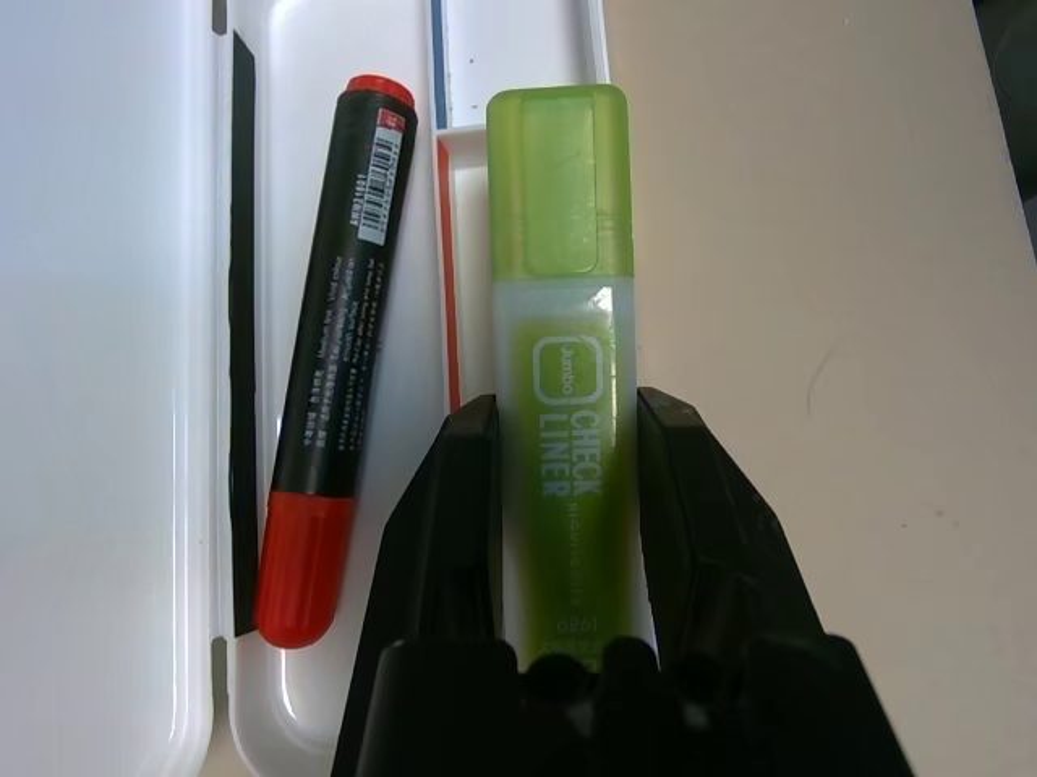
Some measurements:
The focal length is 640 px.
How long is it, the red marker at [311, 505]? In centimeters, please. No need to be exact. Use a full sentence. Lengthwise, the red marker at [311, 505] comes in at around 13 centimeters.
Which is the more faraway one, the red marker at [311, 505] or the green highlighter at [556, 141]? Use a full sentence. For the red marker at [311, 505] versus the green highlighter at [556, 141], the deeper object is the red marker.
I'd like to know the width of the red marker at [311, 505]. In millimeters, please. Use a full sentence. For the red marker at [311, 505], the width is 17 millimeters.
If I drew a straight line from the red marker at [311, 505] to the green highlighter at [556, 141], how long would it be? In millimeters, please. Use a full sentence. The distance of the red marker at [311, 505] from the green highlighter at [556, 141] is about 86 millimeters.
